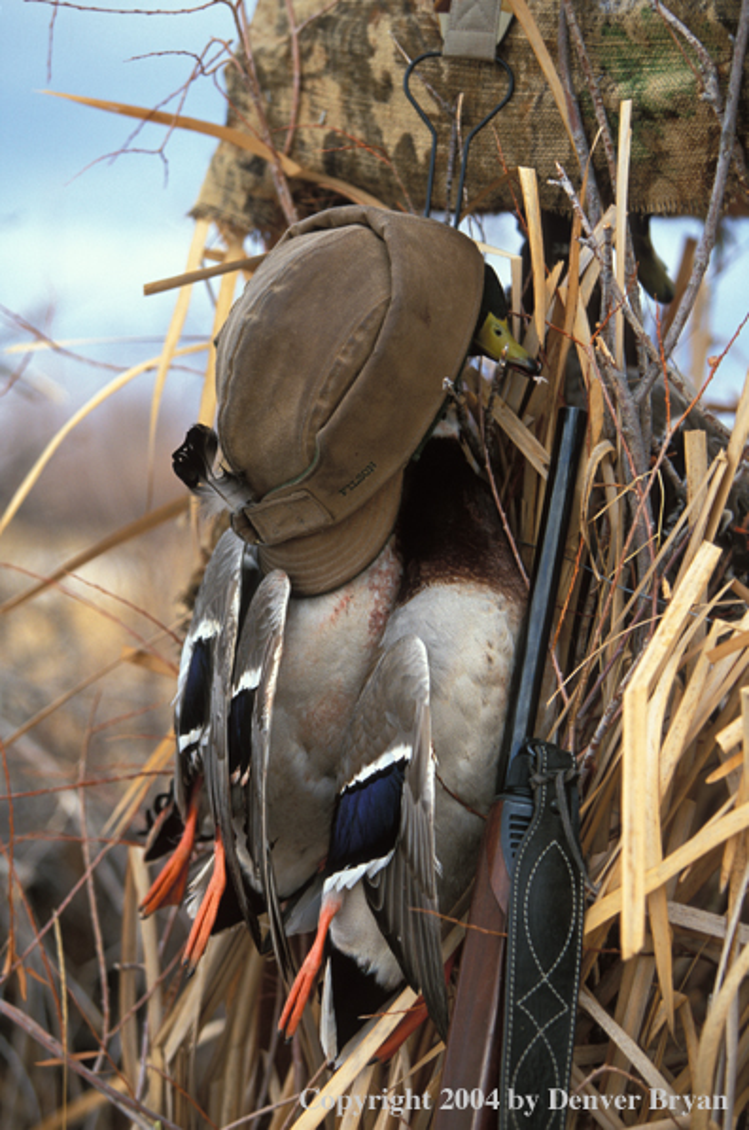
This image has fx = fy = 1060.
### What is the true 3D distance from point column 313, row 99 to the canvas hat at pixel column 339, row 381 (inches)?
18.5

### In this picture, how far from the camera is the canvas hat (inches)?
27.9

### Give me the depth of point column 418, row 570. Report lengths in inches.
31.6

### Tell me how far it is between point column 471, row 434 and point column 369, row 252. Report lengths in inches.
7.0

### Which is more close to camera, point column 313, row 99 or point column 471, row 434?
point column 471, row 434

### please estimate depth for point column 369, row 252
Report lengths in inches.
28.2

